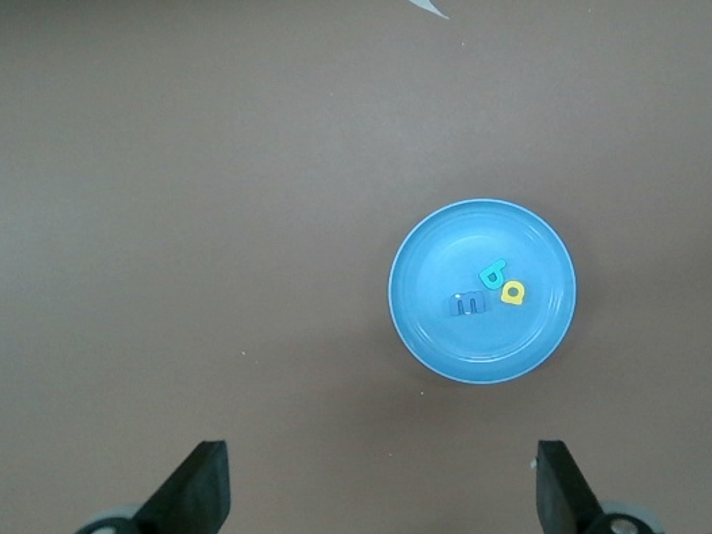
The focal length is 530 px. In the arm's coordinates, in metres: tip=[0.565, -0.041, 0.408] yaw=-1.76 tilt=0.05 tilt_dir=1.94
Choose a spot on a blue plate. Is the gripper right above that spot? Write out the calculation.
Blue plate: at (481, 276)
Where the gripper would land: (423, 269)
Offset right in the picture ≈ 0.063 m
Offset up in the picture ≈ -0.007 m
Picture right, in the arm's axes = (cos(yaw), sin(yaw)) = (cos(-1.76), sin(-1.76)) = (-0.188, -0.982)
Picture up, in the arm's axes = (-sin(yaw), cos(yaw)) = (0.982, -0.188)
Move = offset right × picture right + offset up × picture up = 0.063 × (-0.188, -0.982) + (-0.007) × (0.982, -0.188) = (-0.019, -0.061) m
Goal = tip + move = (0.565, -0.041) + (-0.019, -0.061) = (0.546, -0.102) m
Length of the move = √((-0.019)² + (-0.061)²) = 0.064 m
Lined up (within 0.02 m)? 0.064 ≥ 0.02, so no
